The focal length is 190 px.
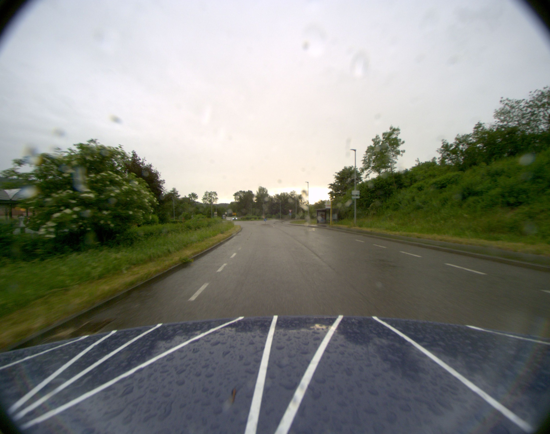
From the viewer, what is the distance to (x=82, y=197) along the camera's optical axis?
6.35 meters

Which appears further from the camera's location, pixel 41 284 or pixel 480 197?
pixel 480 197

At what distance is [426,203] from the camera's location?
15.1 m

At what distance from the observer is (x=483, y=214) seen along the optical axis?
10.2 metres

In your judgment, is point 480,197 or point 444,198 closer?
point 480,197

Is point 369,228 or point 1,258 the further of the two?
point 369,228

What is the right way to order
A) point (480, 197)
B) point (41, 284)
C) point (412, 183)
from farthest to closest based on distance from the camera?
point (412, 183), point (480, 197), point (41, 284)

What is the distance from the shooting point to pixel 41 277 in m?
4.40

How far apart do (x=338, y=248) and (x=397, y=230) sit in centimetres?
785

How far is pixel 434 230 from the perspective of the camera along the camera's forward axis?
1148 cm

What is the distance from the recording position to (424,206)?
1452cm

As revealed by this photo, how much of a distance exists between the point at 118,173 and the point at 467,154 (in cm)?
2859

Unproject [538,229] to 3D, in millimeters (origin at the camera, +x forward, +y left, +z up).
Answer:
(7389, -10021, -386)

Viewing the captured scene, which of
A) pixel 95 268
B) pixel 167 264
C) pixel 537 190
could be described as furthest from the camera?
pixel 537 190

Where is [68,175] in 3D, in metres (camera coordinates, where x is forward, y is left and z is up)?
(6.07, 6.53, 1.38)

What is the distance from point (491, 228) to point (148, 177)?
22.6 meters

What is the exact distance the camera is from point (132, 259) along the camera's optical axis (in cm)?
616

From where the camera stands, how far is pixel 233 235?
17768mm

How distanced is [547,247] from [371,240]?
626cm

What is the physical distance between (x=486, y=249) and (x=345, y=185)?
30.8 meters

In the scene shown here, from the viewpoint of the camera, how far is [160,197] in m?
19.2

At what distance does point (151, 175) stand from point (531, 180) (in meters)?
25.1

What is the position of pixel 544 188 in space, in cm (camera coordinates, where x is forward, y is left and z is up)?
(896, -1245, 142)
